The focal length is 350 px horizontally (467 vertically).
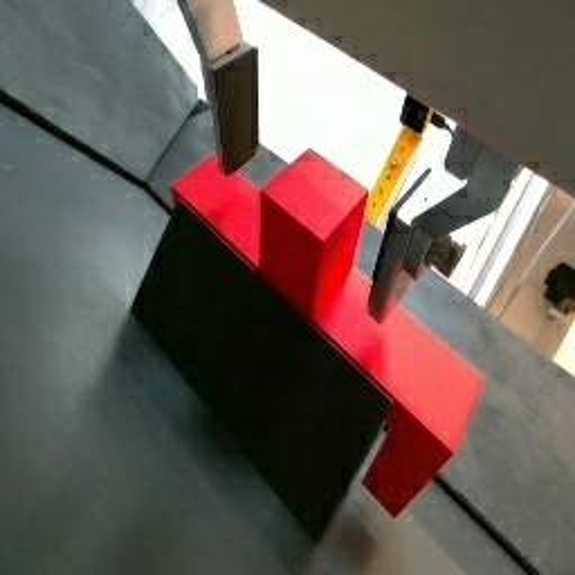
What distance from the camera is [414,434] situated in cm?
13.2

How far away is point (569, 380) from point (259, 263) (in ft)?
1.362

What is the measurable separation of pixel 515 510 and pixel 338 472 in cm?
27.7

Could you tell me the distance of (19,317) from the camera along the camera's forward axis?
11.6 centimetres

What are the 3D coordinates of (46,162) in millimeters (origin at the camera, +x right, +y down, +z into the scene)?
(-187, -76, 277)

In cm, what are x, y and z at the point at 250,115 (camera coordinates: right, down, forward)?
(-1.3, -5.7, 15.2)

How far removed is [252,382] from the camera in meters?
0.146

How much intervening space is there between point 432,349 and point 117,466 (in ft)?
0.383

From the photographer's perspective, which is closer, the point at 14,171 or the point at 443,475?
the point at 14,171

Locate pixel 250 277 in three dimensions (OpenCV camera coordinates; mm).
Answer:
(-13, -4, 151)

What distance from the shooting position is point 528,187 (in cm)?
48.7

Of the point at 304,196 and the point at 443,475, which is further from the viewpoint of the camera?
the point at 443,475

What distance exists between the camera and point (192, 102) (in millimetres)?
607

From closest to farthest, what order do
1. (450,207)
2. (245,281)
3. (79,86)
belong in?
(450,207)
(245,281)
(79,86)

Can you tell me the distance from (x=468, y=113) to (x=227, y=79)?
0.326 ft

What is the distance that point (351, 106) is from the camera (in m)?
0.681

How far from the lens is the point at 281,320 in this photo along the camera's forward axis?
14.4 centimetres

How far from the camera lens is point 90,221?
0.242m

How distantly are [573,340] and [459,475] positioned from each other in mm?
4276

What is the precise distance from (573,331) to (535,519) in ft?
14.462

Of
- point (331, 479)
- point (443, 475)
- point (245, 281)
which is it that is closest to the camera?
point (331, 479)

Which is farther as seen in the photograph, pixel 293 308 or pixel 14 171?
pixel 14 171

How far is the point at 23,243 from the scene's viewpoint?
0.510ft
